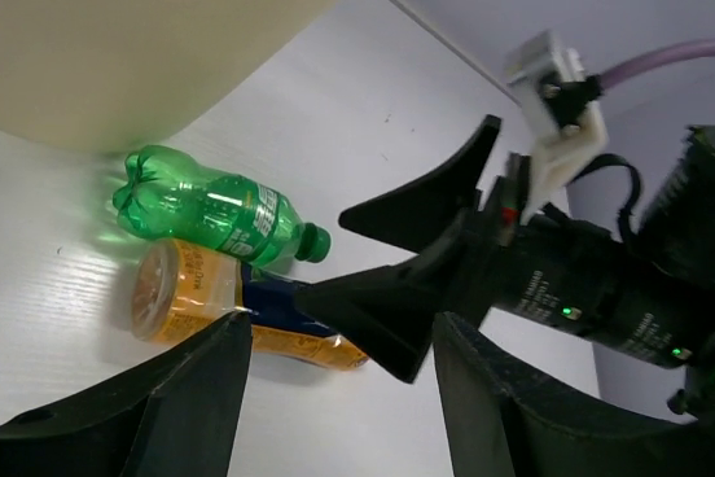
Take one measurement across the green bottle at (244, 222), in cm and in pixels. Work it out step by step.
Real size ~ 15.5 cm
Edge pixels: (127, 183), (328, 250)
Size in pixels = sqrt((328 - 127)**2 + (250 - 183)**2) = 212 px
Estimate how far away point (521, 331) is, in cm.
65.4
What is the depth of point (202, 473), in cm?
10.6
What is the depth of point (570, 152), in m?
0.217
